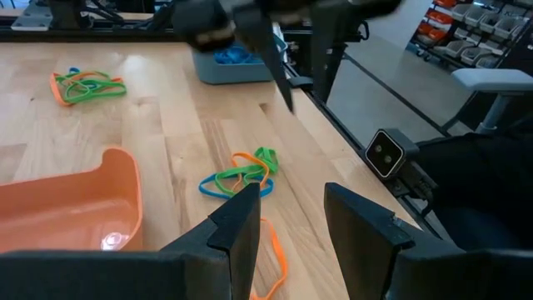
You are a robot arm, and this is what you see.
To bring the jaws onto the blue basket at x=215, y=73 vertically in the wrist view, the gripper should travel 28 mm up.
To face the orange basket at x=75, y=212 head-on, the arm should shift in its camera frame down.
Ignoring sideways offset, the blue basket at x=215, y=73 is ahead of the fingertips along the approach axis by 338 mm.
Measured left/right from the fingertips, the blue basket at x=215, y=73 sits 94 mm to the left.
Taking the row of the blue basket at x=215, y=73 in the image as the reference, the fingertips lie below it.
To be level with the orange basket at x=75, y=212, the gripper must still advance 104 mm.
